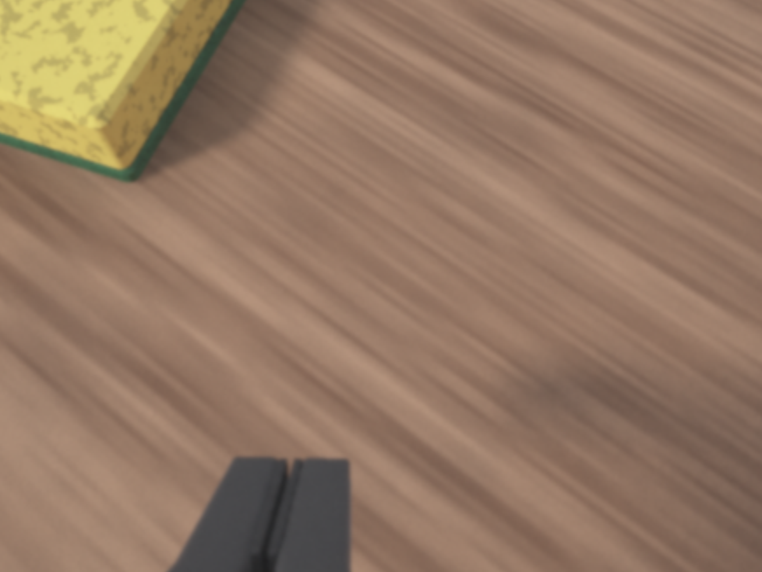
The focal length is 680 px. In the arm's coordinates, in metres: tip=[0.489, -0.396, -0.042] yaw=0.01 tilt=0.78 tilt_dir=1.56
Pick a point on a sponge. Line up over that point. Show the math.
Sponge: pixel (93, 21)
Where the gripper would land if lowered vertically: (316, 513)
Offset right in the picture ~ -0.065 m
Offset up in the picture ~ 0.122 m
Picture right, in the arm's axes = (cos(yaw), sin(yaw)) = (cos(0.01), sin(0.01)) = (1.000, 0.010)
Picture up, in the arm's axes = (-sin(yaw), cos(yaw)) = (-0.010, 1.000)
Move = offset right * picture right + offset up * picture up = -0.065 * (1.000, 0.010) + 0.122 * (-0.010, 1.000) = (-0.066, 0.121) m
Target = tip + move = (0.489, -0.396) + (-0.066, 0.121) = (0.423, -0.275) m
Length of the move = sqrt((-0.066)**2 + 0.121**2) = 0.138 m
Lined up before the move (within 0.02 m)? 0.138 >= 0.02, so no
